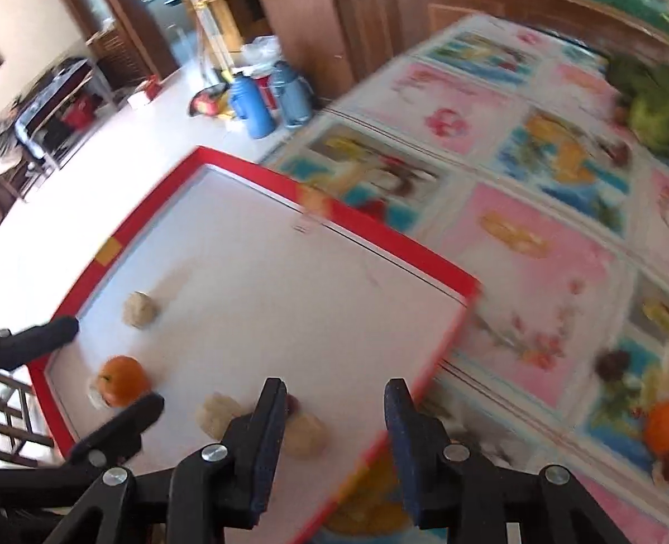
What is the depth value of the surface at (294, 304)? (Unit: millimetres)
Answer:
Approximately 217 mm
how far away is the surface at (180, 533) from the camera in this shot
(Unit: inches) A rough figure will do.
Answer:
Approximately 2 in
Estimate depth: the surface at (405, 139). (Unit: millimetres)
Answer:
Approximately 286 mm
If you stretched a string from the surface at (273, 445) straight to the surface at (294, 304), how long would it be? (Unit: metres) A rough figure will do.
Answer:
Approximately 0.13 m
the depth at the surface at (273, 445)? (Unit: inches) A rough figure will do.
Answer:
Approximately 4 in
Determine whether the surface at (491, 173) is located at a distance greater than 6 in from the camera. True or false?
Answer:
True
